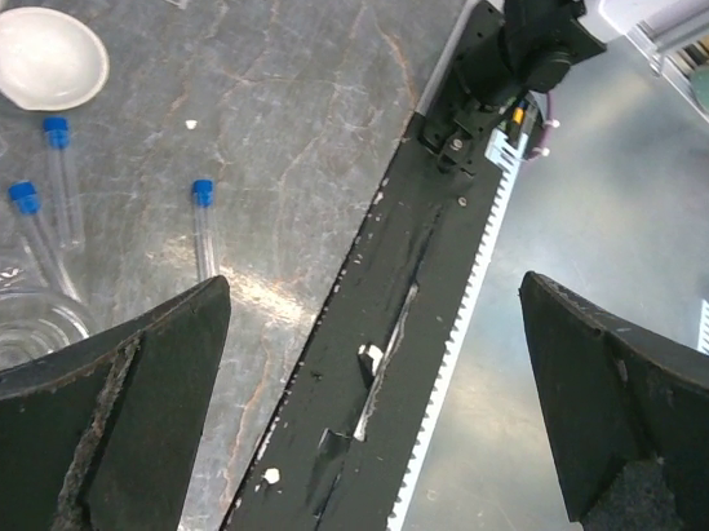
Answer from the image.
* **fingertip advance needed to reach the blue cap seen at (21, 191) (inches):** 5
* **required lateral move for the small white bowl-shaped dish seen at (44, 60):** left
* **forward gap from the jaw tips along the tool axis to the small white bowl-shaped dish seen at (44, 60) (inches):** 8
* **L/R of the blue cap seen at (21, 191) w.r.t. gripper:** left
